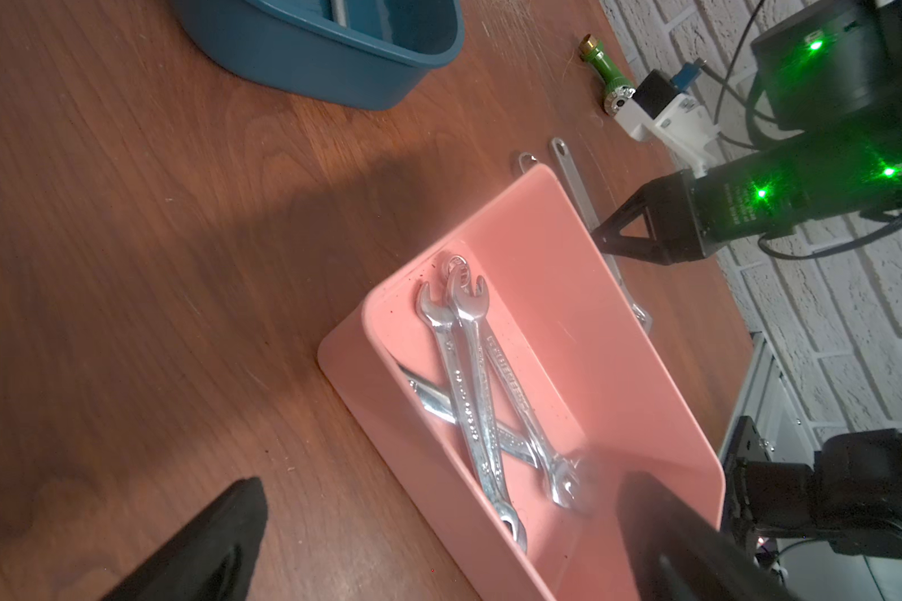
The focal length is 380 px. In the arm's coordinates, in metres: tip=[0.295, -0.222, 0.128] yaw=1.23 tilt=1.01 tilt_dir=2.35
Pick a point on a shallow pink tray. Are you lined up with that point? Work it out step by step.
Shallow pink tray: at (610, 407)
Spot straight below the gripper: (311, 458)
Gap right in the image ~ 0.203 m
Gap up in the image ~ 0.026 m
Image right, in the arm's axes = (cos(yaw), sin(yaw)) = (cos(1.23), sin(1.23)) = (0.334, 0.942)
Image up, in the arm's axes = (-sin(yaw), cos(yaw)) = (-0.942, 0.334)
Move = gap right * image right + gap up * image up = 0.203 * (0.334, 0.942) + 0.026 * (-0.942, 0.334) = (0.043, 0.200) m
Target = tip + move = (0.295, -0.222) + (0.043, 0.200) = (0.338, -0.022) m
Distance to move = sqrt(0.043**2 + 0.200**2) = 0.205 m
Lined up (within 0.02 m)? 0.205 >= 0.02, so no
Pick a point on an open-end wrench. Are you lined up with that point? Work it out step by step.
Open-end wrench: at (437, 315)
Spot straight below the gripper: (311, 458)
Gap right in the image ~ 0.068 m
Gap up in the image ~ 0.076 m
Image right, in the arm's axes = (cos(yaw), sin(yaw)) = (cos(1.23), sin(1.23)) = (0.334, 0.942)
Image up, in the arm's axes = (-sin(yaw), cos(yaw)) = (-0.942, 0.334)
Move = gap right * image right + gap up * image up = 0.068 * (0.334, 0.942) + 0.076 * (-0.942, 0.334) = (-0.049, 0.089) m
Target = tip + move = (0.295, -0.222) + (-0.049, 0.089) = (0.246, -0.133) m
Distance to move = sqrt((-0.049)**2 + 0.089**2) = 0.102 m
Lined up (within 0.02 m)? 0.102 >= 0.02, so no
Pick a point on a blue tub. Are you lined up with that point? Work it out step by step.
Blue tub: at (264, 28)
Spot straight below the gripper: (311, 458)
Gap right in the image ~ -0.062 m
Gap up in the image ~ 0.178 m
Image right, in the arm's axes = (cos(yaw), sin(yaw)) = (cos(1.23), sin(1.23)) = (0.334, 0.942)
Image up, in the arm's axes = (-sin(yaw), cos(yaw)) = (-0.942, 0.334)
Move = gap right * image right + gap up * image up = -0.062 * (0.334, 0.942) + 0.178 * (-0.942, 0.334) = (-0.188, 0.001) m
Target = tip + move = (0.295, -0.222) + (-0.188, 0.001) = (0.107, -0.221) m
Distance to move = sqrt((-0.188)**2 + 0.001**2) = 0.188 m
Lined up (within 0.02 m)? 0.188 >= 0.02, so no
